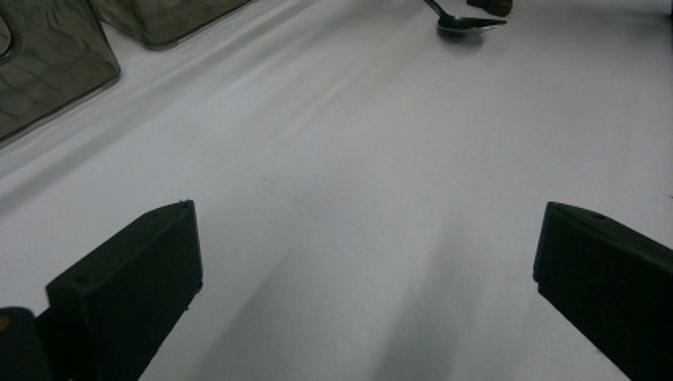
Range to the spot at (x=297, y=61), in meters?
I'd estimate 0.199 m.

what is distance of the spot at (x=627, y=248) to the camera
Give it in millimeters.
Somewhere near 57 mm.

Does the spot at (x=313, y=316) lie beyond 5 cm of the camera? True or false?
True.

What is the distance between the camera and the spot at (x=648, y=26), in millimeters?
Roughly 274 mm.

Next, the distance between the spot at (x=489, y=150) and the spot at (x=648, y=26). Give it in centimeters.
It's about 22.6 cm.

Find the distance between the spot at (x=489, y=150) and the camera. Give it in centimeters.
It's roughly 17.4 cm from the lens.

